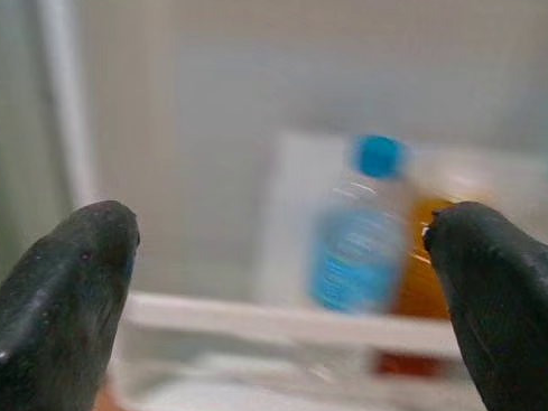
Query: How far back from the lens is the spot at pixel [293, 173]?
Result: 31.6 cm
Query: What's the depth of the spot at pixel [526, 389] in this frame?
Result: 7.0 cm
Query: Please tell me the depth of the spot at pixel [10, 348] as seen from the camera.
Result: 5.5 cm
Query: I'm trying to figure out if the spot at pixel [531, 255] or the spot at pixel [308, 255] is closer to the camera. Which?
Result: the spot at pixel [531, 255]
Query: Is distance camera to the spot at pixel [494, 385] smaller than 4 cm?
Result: no
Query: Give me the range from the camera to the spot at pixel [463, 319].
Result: 8.8 cm
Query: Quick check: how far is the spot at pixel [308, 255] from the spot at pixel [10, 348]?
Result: 29.6 cm
